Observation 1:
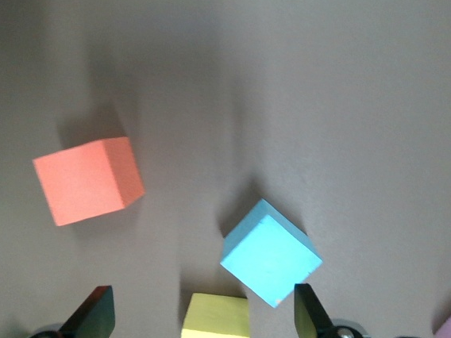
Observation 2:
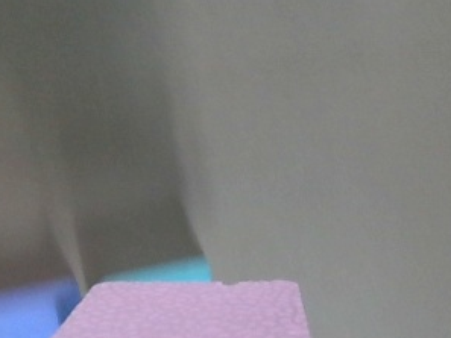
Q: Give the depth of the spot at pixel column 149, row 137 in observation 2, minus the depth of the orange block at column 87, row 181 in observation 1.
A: 8.6 centimetres
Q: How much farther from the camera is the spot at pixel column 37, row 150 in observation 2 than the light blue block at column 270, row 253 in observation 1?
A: 8.0 centimetres
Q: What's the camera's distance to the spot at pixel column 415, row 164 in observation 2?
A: 33.7 centimetres
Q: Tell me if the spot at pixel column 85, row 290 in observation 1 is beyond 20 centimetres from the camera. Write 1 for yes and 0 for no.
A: 1
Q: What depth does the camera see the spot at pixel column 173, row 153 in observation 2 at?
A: 33.0 centimetres
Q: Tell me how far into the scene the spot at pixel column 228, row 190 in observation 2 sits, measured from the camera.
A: 33.1 centimetres
